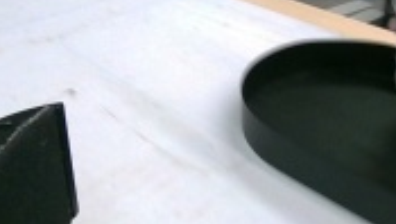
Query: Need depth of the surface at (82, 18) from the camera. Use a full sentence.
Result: The depth of the surface at (82, 18) is 546 millimeters.
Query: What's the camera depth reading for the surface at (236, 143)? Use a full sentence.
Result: The distance between the lens and the surface at (236, 143) is 335 millimeters.
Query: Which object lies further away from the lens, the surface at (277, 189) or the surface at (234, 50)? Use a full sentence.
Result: Between the surface at (277, 189) and the surface at (234, 50), the one lying at greater depth is the surface at (234, 50).
